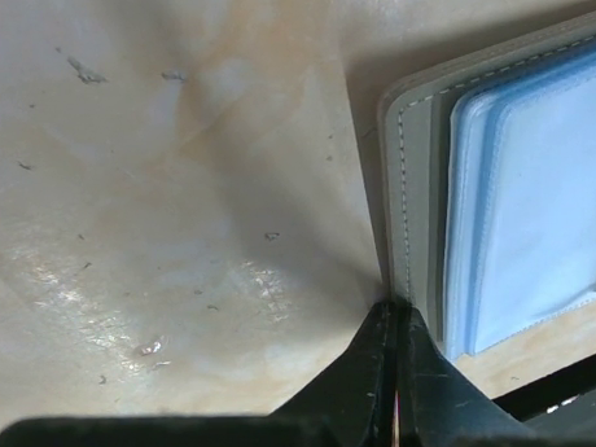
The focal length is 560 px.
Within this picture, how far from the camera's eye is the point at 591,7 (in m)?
0.098

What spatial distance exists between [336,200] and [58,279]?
0.053m

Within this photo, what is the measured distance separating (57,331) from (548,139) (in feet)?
0.341

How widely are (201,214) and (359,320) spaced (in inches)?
2.29

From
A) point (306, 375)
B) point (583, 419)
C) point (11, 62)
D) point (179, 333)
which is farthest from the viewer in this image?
point (583, 419)

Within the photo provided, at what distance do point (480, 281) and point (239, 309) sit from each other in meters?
0.058

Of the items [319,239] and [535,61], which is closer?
[535,61]

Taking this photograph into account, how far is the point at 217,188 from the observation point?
104 mm

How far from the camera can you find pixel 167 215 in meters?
0.106

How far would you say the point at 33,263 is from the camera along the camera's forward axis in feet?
0.344

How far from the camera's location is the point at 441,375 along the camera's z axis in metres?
0.092

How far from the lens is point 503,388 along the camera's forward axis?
21.2 cm

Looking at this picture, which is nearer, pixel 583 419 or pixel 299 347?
pixel 299 347

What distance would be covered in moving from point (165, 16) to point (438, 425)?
0.067 meters

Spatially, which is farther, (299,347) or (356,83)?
(299,347)

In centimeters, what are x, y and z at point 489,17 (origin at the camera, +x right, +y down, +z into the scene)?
(3.3, -3.6, 9.4)

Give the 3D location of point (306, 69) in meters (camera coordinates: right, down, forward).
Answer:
(0.002, -0.025, 0.092)

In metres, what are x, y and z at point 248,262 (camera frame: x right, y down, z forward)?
(-0.010, 0.008, 0.119)

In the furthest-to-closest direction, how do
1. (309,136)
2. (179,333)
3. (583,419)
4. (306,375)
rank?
(583,419)
(306,375)
(179,333)
(309,136)

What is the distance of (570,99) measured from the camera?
100 mm

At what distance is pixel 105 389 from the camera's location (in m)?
0.135

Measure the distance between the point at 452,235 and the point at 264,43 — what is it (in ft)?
0.188

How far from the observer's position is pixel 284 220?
11.4cm
